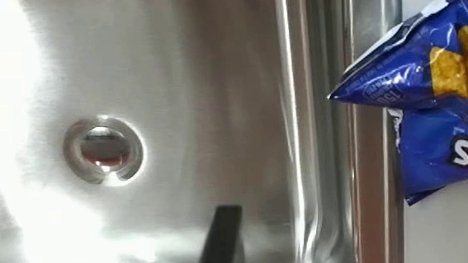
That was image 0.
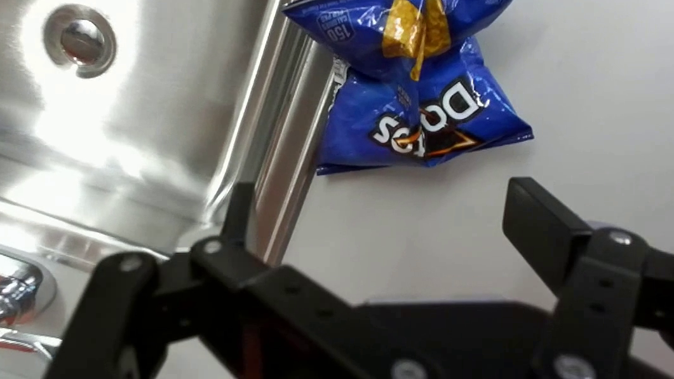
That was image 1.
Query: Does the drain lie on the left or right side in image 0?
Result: Left.
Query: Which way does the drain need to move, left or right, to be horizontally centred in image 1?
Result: Right.
